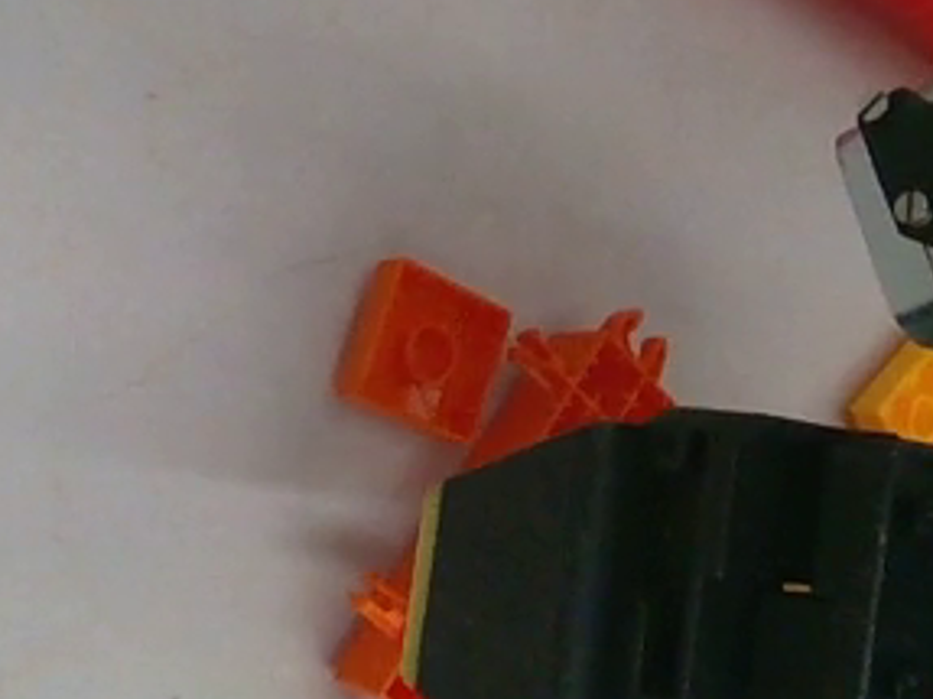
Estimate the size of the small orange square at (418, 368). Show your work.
True span ≈ 3.2 cm
Edge pixels: (398, 418), (454, 282)
Span in the image = √((454 - 398)² + (418 - 282)²) = 147 px
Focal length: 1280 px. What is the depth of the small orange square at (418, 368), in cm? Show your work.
Distance from the camera = focal length · true span / span in the image = 1280 · 3.2 / 147 = 27.9 cm
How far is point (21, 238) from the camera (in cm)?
24.3
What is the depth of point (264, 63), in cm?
26.8
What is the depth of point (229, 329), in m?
0.264
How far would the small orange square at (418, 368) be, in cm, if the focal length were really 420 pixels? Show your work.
Distance from the camera = focal length · true span / span in the image = 420 · 3.2 / 147 = 9.1 cm
